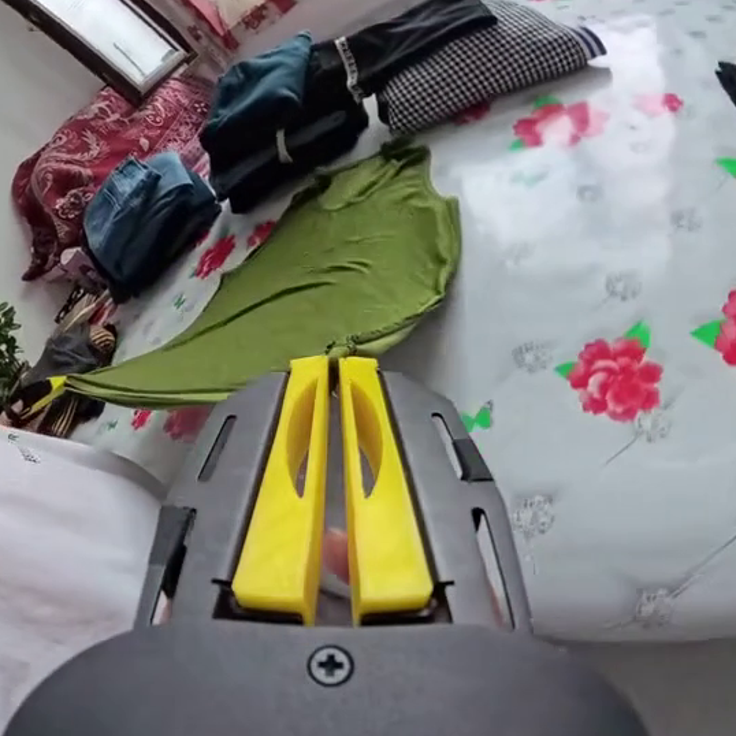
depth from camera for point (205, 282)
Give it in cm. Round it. 81 cm
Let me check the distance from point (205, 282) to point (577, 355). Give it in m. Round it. 0.76 m
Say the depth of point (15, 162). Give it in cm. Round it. 123 cm
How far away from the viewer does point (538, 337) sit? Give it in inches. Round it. 14 in
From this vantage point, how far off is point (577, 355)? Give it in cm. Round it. 32 cm
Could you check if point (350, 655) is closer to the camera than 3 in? yes
